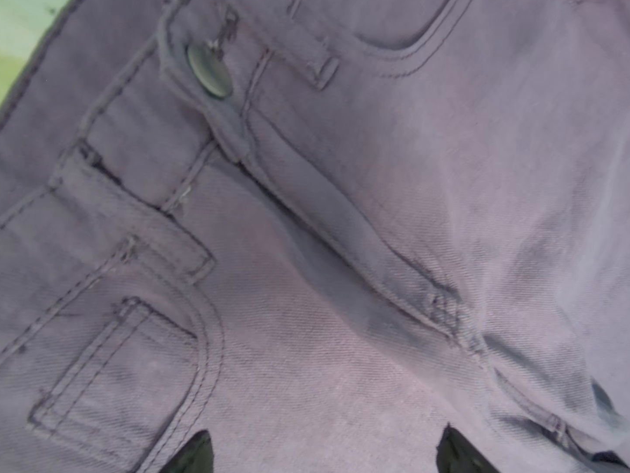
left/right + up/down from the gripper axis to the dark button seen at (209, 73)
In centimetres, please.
left 4.3 centimetres, then up 10.1 centimetres

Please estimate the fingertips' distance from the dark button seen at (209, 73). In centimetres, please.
13.2 centimetres

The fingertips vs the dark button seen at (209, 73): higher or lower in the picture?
lower

